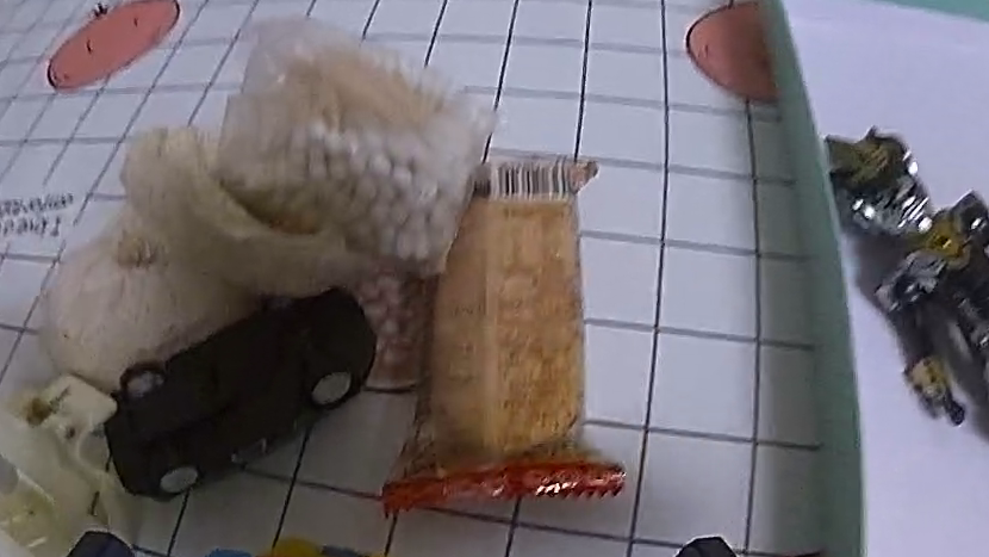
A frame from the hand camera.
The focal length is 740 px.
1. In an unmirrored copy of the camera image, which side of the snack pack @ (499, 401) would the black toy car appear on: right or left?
Left.
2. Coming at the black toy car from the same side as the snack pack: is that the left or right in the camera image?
Right.
